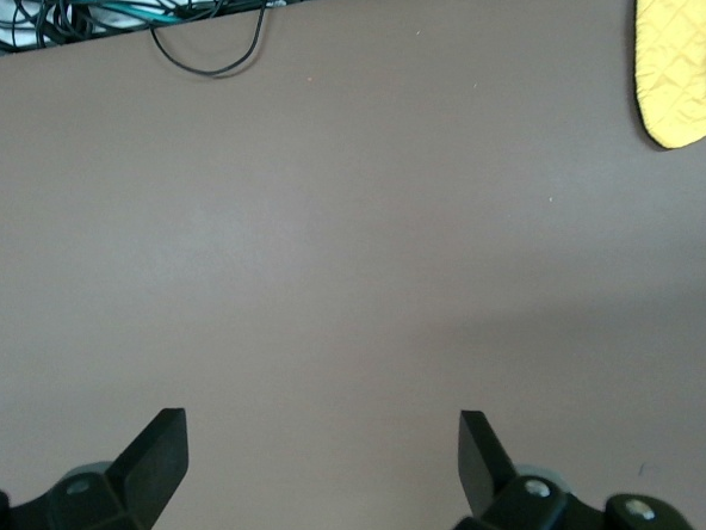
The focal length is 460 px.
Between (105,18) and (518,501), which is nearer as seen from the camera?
(518,501)

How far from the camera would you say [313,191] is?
0.618m

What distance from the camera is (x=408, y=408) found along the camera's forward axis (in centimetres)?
62.1

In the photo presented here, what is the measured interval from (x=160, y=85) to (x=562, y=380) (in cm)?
67.1

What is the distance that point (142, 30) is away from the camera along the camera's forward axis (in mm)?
626

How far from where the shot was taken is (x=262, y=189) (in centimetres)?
62.1

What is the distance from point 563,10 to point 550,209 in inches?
10.24

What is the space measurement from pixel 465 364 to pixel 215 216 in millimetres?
391

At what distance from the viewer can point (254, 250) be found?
0.624m

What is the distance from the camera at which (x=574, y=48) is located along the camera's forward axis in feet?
1.961

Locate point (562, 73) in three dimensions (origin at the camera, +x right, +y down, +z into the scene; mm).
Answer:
(274, -250, 600)

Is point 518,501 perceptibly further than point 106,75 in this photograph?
No

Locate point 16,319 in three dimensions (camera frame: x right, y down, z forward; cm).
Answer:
(-47.4, 7.6, 64.3)

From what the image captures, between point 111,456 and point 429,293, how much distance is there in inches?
19.62

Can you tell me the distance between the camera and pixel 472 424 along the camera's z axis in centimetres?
13.8

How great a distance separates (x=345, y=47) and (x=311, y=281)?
31.5cm

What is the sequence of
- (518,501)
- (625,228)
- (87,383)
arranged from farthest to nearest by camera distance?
(87,383)
(625,228)
(518,501)

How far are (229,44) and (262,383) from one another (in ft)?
1.511

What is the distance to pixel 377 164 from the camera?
2.012 ft

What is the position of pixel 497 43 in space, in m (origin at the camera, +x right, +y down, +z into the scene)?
(0.190, -0.291, 0.602)

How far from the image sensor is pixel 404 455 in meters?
0.624

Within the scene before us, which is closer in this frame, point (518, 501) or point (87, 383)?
point (518, 501)

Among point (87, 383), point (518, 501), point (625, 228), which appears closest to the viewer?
point (518, 501)
